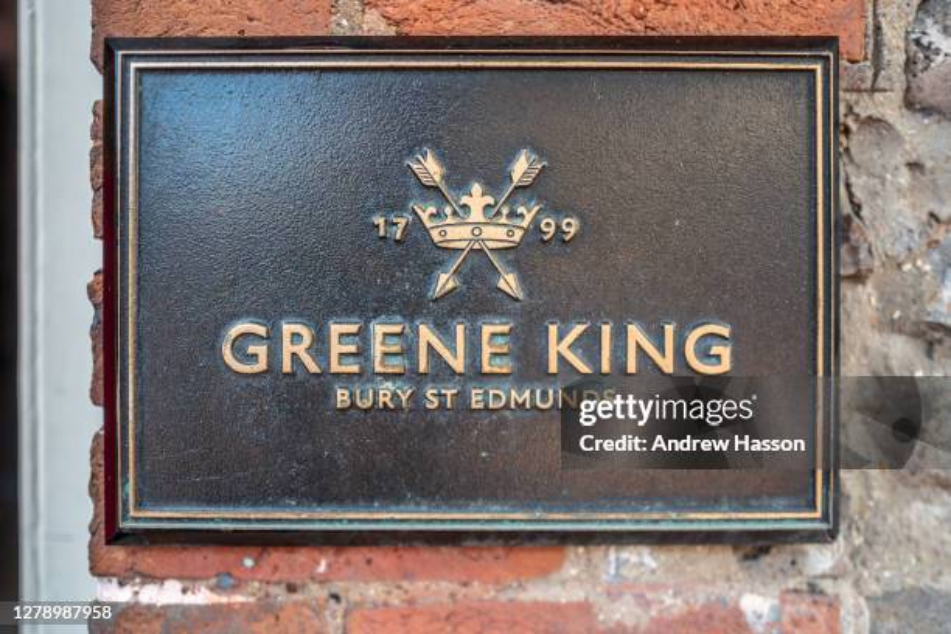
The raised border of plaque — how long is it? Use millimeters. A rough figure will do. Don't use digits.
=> Three hundred twenty-four millimetres
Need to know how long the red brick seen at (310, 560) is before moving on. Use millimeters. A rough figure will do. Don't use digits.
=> Two hundred twelve millimetres
